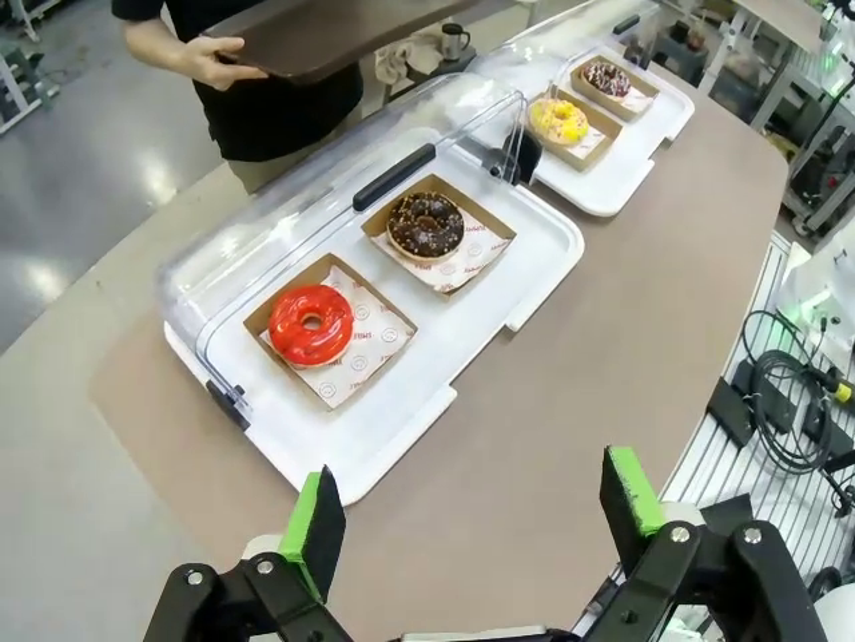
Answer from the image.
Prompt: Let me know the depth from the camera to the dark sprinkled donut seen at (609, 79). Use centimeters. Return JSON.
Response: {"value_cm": 75.0}

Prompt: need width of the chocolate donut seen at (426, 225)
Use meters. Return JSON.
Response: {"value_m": 0.093}

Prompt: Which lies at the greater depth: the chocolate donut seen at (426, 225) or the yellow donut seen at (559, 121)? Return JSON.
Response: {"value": "yellow donut"}

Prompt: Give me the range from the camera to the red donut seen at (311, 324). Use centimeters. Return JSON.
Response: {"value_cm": 51.0}

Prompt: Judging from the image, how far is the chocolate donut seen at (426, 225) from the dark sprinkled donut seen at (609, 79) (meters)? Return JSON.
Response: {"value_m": 0.498}

